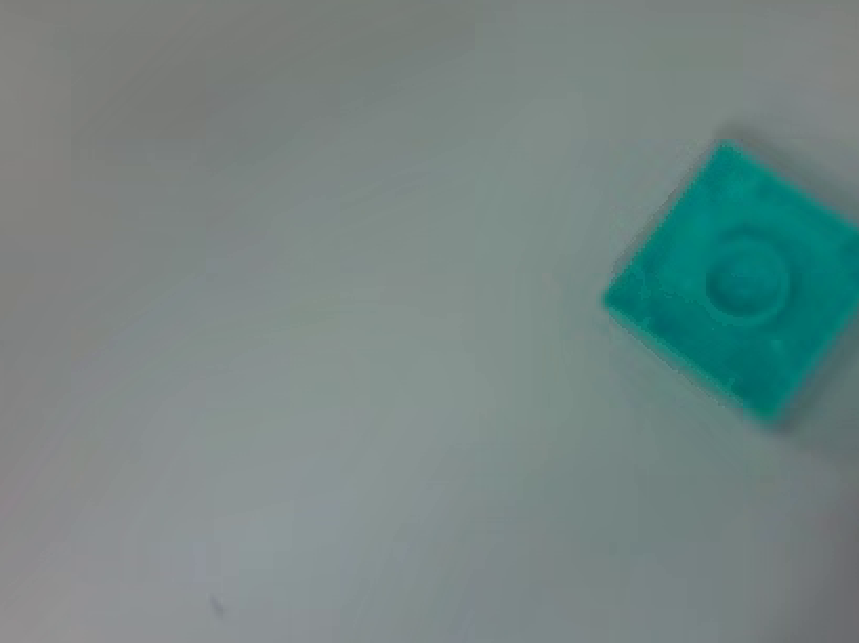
How wide should I open the fingers to get around the teal square @ (752, 274)?
Around 0.033 m, I'd say.

depth from camera for the teal square @ (752, 274)
It's 0.199 m away.

